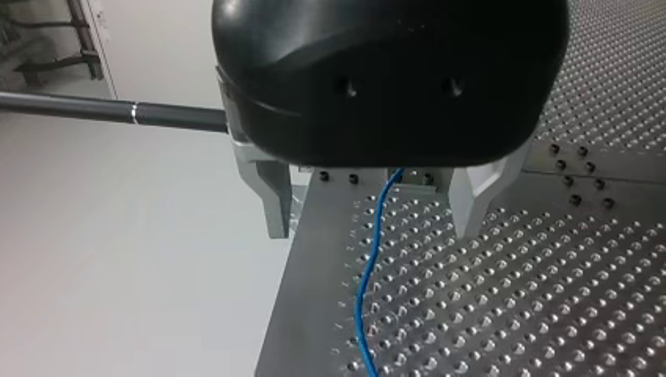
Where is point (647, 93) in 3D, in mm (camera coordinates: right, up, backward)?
(417, 148, -645)

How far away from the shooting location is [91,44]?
78.24 inches

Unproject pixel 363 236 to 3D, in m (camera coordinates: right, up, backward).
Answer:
(0.022, -0.028, -0.410)

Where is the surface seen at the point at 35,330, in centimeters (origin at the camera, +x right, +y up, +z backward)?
(-71.8, -30.2, -113.3)

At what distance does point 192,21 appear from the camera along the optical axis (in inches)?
65.69

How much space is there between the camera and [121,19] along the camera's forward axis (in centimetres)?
169.9

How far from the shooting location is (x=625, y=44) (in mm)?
781

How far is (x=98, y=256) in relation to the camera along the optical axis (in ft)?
4.380

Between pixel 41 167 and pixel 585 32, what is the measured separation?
5.496ft

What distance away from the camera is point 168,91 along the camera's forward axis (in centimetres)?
186.2

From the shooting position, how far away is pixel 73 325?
114.8 centimetres

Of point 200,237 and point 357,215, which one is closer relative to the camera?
point 357,215

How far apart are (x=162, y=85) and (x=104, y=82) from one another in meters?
0.403

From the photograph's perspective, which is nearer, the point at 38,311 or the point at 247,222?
the point at 38,311

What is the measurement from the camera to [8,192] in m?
1.540

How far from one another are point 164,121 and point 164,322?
2.278ft

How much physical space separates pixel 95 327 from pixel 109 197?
1.756 ft

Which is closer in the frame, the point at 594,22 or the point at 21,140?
the point at 594,22

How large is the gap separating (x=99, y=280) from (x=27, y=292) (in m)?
0.171

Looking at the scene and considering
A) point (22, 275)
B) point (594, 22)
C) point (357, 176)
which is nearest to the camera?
point (357, 176)

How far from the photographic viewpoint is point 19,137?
1.790 metres

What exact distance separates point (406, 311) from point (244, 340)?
864 mm

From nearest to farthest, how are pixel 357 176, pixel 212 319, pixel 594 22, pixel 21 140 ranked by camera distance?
pixel 357 176, pixel 594 22, pixel 212 319, pixel 21 140
